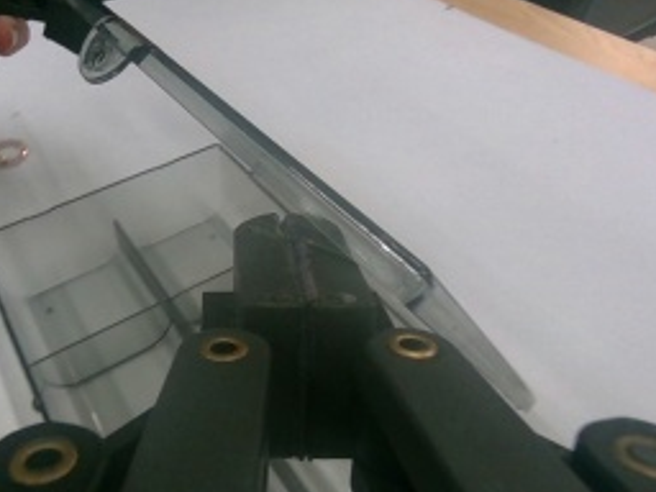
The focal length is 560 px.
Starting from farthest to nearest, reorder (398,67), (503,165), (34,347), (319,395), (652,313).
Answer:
(398,67) > (503,165) > (652,313) > (34,347) > (319,395)

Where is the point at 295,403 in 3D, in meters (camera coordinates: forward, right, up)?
(0.081, -0.005, -0.023)

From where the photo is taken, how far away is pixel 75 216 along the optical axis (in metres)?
0.246

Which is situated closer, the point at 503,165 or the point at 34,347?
the point at 34,347

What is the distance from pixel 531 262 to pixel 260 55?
0.261 metres

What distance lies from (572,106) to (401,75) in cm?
11.4

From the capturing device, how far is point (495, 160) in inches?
13.75

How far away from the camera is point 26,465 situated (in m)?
0.053

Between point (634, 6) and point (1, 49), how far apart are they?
1.818m

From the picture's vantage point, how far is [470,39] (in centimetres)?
46.4

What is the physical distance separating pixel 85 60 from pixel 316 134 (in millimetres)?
153

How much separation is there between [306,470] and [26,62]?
381mm

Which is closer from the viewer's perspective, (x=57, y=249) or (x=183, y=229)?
(x=57, y=249)

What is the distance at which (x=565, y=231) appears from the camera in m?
0.307

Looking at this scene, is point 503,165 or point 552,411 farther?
point 503,165

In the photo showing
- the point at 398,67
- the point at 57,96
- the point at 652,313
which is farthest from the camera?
the point at 398,67

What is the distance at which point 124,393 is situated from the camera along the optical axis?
21.6 centimetres

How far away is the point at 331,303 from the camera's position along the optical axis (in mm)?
81

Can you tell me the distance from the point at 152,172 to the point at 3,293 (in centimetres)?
9.2

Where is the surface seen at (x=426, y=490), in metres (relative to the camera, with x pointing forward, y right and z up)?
(0.058, 0.010, -0.025)

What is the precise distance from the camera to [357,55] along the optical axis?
43.9 centimetres

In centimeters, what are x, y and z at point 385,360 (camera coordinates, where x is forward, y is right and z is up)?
(7.2, 0.7, -1.5)

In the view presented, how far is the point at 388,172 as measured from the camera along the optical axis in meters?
0.335
